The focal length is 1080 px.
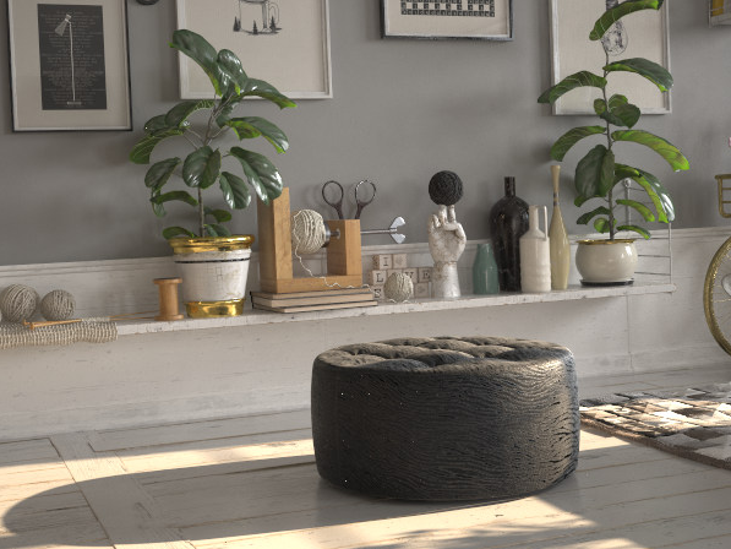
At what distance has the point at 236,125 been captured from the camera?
3.61 meters

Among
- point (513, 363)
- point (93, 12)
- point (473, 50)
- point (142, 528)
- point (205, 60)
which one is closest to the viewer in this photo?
point (142, 528)

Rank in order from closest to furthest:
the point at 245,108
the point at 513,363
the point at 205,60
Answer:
the point at 513,363, the point at 205,60, the point at 245,108

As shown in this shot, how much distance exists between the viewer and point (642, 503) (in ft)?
8.78

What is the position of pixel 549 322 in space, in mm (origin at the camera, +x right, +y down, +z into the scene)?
(757, 198, 4523)

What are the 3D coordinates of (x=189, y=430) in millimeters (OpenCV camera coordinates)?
(-609, 538, 3737)

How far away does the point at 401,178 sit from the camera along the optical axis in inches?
167

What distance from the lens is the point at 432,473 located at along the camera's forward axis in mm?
2678

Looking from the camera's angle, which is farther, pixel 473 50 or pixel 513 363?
pixel 473 50

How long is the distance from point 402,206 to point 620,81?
1.13 meters

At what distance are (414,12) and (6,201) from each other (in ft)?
5.60

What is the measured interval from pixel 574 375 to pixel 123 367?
1709mm

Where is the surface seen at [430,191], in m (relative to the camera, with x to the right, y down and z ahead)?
(0.25, -0.32, 4.13)

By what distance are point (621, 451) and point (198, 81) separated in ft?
6.36

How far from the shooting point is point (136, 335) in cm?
387

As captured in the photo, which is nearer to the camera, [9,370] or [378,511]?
[378,511]

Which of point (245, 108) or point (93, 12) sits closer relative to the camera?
point (93, 12)

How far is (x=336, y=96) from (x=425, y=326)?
0.97 meters

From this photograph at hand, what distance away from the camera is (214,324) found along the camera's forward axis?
3.67 metres

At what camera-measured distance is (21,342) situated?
3.41 metres

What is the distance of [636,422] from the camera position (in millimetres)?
3539

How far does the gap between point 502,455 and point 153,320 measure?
146 cm

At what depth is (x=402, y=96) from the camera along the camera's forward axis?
423 centimetres
